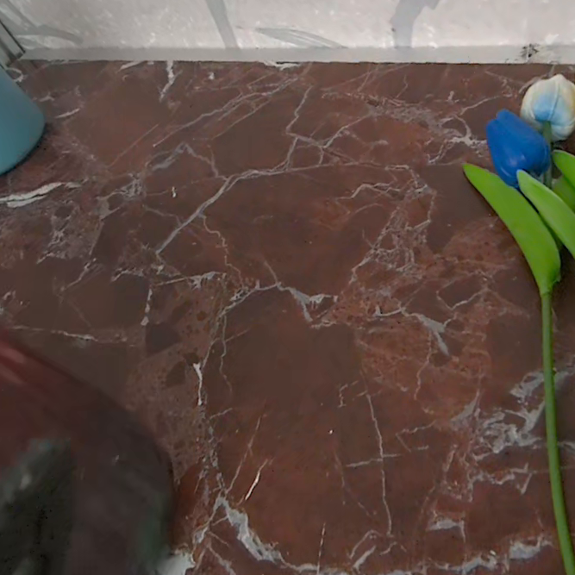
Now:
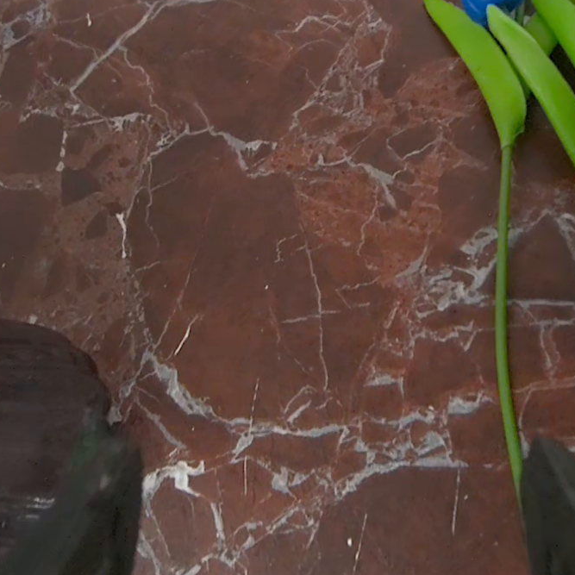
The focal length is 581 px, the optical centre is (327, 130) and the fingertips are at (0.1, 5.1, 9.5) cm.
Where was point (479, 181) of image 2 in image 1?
[524, 327]
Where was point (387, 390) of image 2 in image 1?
[449, 534]
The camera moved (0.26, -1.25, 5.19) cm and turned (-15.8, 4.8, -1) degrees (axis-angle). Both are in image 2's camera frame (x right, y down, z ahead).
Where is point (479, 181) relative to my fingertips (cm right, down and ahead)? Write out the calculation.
In image 1: (524, 327)
Lens distortion: small, but non-square pixels can throw off triangulation
Depth ≈ 29.4 cm
Right of the camera ≈ 7.7 cm
Down from the camera ≈ 2.4 cm
From the fingertips = (right, down, depth) - fingertips = (7.7, 2.4, 29.4) - (0.1, 5.1, 9.5) = (7.6, -2.7, 19.9) cm
Between the fingers? no
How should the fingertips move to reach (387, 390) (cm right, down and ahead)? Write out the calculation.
In image 1: (449, 534)
Lens distortion: small, but non-square pixels can throw off triangulation
Depth ≈ 26.0 cm
Right of the camera ≈ 2.7 cm
Down from the camera ≈ 10.8 cm
From the fingertips = (right, down, depth) - fingertips = (2.7, 10.8, 26.0) - (0.1, 5.1, 9.5) = (2.6, 5.7, 16.5) cm
Between the fingers? no
